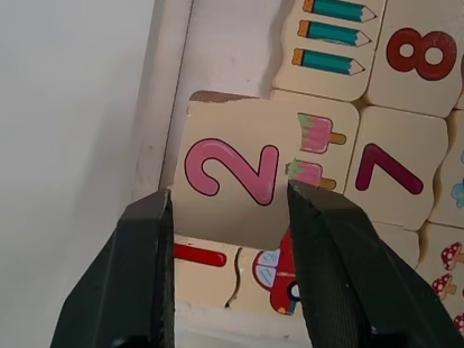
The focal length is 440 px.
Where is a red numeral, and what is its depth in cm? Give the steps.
Location: (436, 39)
Edges: (386, 50), (455, 58)
Size in the image = √((455 - 386)² + (58 - 50)²) = 69 px
Actual size ≈ 2.1 cm
Depth = focal length · actual size / size in the image = 440 · 2.1 / 69 = 13.4 cm
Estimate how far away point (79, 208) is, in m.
0.142
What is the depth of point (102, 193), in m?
0.141
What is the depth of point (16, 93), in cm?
13.7
